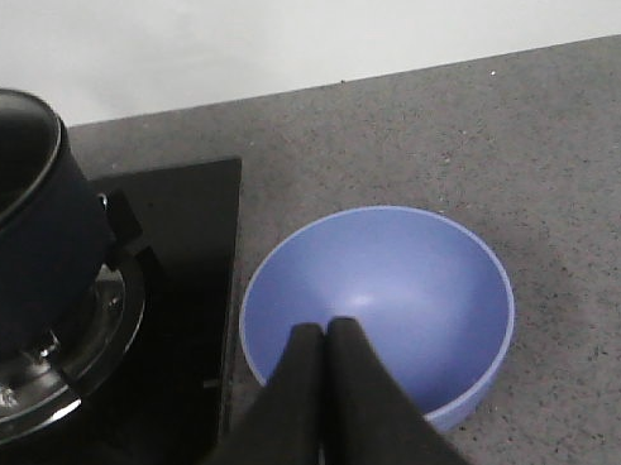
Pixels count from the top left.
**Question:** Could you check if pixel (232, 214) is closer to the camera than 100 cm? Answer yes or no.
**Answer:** Yes.

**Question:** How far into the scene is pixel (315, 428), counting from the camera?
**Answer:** Approximately 8.2 cm.

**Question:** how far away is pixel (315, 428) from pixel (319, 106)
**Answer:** Approximately 54.2 cm.

